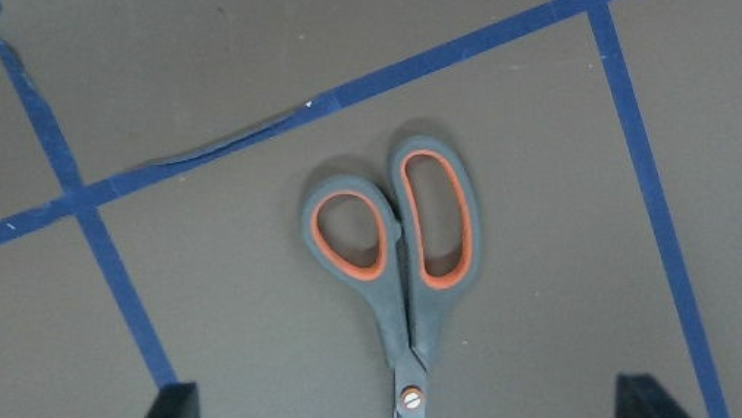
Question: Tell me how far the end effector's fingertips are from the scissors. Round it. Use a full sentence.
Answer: The distance separating the scissors from the fingertips is 0.15 meters.

